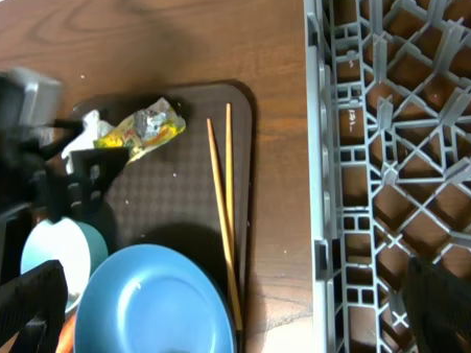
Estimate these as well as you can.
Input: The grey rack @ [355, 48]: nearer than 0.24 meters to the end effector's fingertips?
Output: No
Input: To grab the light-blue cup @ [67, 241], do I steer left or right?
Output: From what I can see, left.
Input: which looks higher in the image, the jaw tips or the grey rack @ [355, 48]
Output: The grey rack @ [355, 48] is higher in the image.
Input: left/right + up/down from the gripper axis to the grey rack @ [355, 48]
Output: You'd move 124 millimeters right and 33 millimeters up.
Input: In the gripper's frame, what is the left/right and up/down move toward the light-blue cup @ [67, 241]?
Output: Go 232 millimeters left and 215 millimeters down.
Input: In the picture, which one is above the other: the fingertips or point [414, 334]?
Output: In the picture, the fingertips are above point [414, 334].
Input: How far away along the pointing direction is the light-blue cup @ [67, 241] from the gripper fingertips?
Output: Approx. 298 millimeters.
